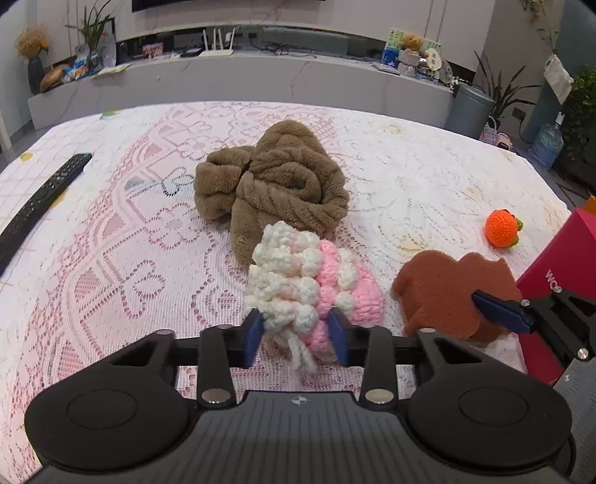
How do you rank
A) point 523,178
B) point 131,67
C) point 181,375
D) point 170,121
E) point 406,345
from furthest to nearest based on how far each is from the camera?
point 131,67, point 523,178, point 170,121, point 181,375, point 406,345

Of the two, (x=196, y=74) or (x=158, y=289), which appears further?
(x=196, y=74)

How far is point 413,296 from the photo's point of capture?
7.06 inches

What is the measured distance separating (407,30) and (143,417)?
79.52 inches

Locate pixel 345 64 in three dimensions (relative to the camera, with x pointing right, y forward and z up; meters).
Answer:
(0.260, 1.309, 1.049)

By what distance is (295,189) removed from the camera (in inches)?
8.35

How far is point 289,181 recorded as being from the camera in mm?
211

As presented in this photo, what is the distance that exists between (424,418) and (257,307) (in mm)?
105

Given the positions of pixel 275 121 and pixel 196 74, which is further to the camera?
pixel 196 74

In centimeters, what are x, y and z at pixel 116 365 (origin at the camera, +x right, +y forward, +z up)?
(-5.7, 6.7, -3.6)

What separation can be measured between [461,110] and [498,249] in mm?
1508

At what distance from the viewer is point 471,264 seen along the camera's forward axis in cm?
19.4

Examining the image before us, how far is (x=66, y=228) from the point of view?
0.215 m

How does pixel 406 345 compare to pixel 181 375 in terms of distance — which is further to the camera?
pixel 181 375

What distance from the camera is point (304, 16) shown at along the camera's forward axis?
1242mm

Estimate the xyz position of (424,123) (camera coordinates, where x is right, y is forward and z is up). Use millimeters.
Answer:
(804, 1528, 807)

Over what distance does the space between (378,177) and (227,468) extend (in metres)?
0.323

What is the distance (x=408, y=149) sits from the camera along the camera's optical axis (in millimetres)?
387

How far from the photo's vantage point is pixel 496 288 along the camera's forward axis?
0.592ft

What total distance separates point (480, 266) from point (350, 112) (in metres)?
0.376

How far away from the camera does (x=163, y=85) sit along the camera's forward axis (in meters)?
1.312

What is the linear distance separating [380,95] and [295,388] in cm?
167.6

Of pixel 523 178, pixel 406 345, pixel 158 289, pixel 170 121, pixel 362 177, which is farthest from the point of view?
pixel 523 178
